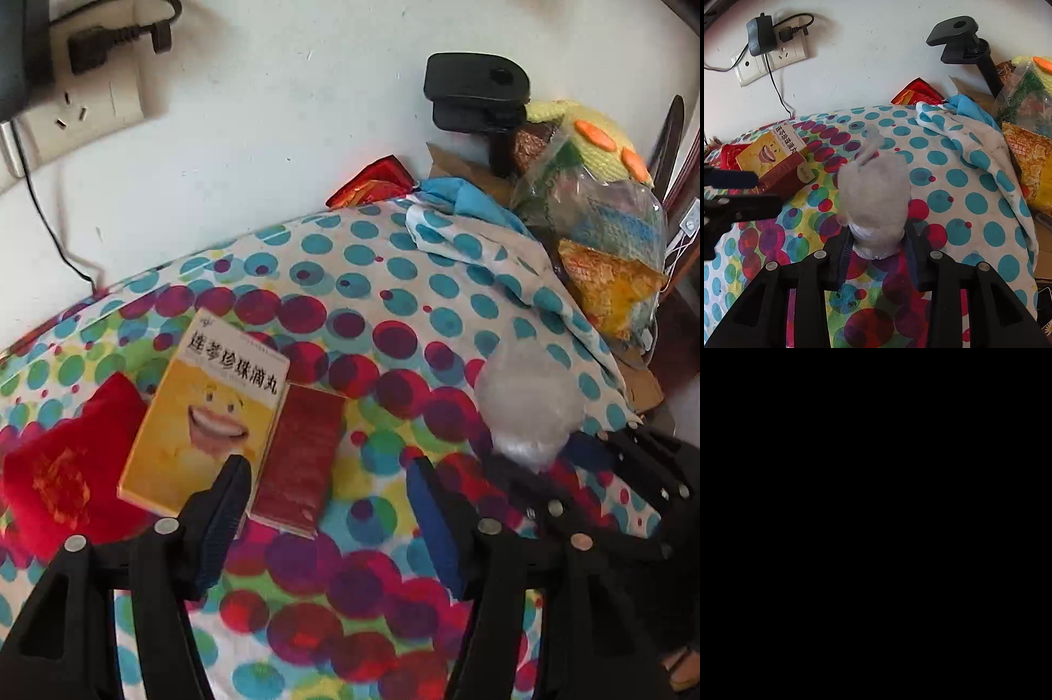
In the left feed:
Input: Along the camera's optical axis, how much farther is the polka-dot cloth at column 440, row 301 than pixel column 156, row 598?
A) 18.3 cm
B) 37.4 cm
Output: A
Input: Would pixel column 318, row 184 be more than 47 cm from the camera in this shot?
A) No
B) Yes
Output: A
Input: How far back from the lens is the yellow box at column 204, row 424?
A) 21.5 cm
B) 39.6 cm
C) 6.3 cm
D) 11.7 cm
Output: D
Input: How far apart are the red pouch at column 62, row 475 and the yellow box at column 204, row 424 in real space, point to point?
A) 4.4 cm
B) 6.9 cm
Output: B
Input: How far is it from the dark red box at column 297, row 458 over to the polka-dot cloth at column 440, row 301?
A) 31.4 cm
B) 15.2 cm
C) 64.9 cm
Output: B
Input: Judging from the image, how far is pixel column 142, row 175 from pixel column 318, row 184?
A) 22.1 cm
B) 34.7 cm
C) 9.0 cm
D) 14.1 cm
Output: D
